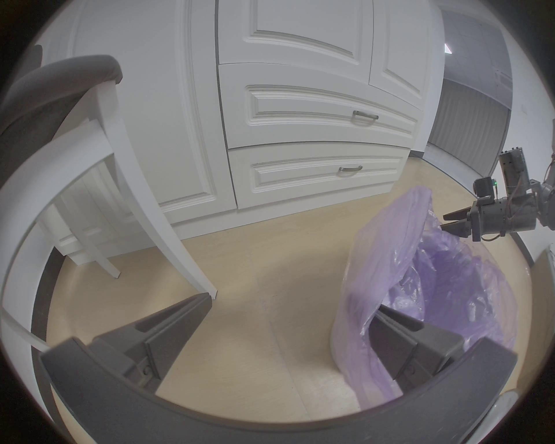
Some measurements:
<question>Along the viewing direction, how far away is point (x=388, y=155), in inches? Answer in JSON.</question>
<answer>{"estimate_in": 19.4}</answer>
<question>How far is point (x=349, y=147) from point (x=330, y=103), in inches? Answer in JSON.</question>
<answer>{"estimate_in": 6.3}</answer>
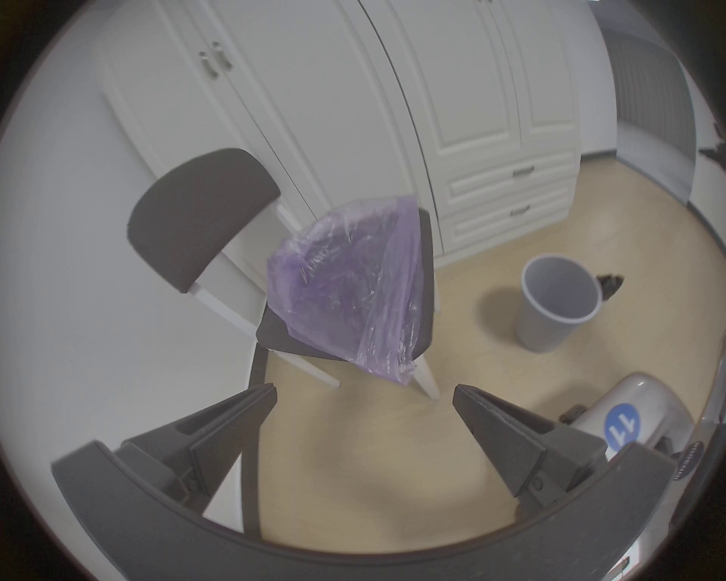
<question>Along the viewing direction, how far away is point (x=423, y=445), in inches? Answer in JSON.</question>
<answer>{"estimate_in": 18.6}</answer>
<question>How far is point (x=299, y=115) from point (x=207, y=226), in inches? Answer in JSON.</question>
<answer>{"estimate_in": 15.0}</answer>
